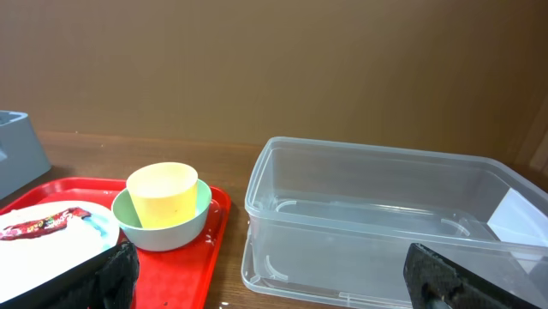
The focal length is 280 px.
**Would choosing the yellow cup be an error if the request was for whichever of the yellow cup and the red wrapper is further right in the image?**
No.

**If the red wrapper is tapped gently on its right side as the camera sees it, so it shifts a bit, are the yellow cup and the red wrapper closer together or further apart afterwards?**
Further apart.

